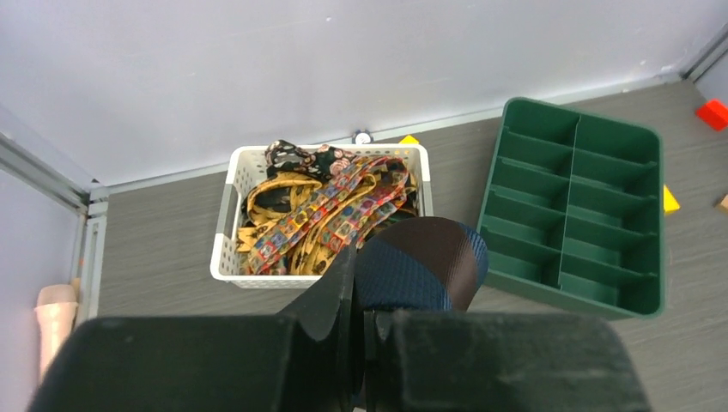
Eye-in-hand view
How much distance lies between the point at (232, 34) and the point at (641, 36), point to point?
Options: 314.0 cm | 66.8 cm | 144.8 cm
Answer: 66.8 cm
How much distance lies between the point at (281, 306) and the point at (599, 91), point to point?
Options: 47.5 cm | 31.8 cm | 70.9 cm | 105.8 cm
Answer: 70.9 cm
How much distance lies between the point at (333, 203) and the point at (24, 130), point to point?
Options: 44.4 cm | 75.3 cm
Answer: 44.4 cm
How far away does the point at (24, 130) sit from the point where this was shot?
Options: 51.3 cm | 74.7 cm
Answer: 51.3 cm
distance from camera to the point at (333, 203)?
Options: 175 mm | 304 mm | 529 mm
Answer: 529 mm
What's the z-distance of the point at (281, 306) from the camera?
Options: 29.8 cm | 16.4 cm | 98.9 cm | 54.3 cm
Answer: 54.3 cm
